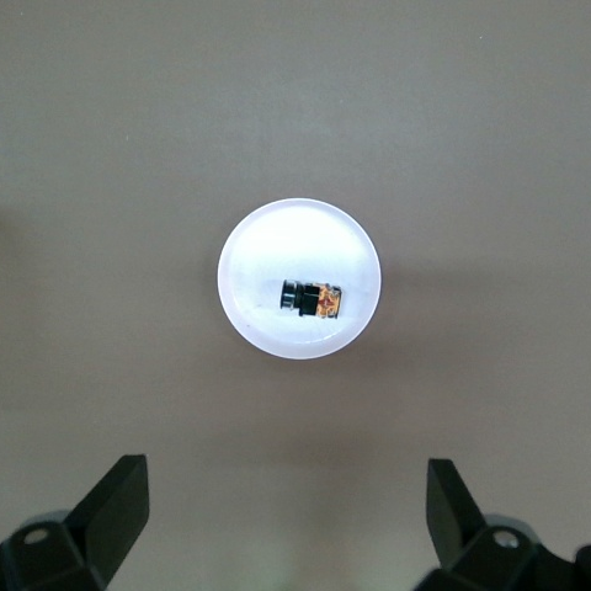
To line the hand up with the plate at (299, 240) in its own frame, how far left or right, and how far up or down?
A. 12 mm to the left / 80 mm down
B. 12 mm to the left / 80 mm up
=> B
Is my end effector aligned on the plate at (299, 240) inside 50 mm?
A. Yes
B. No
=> B
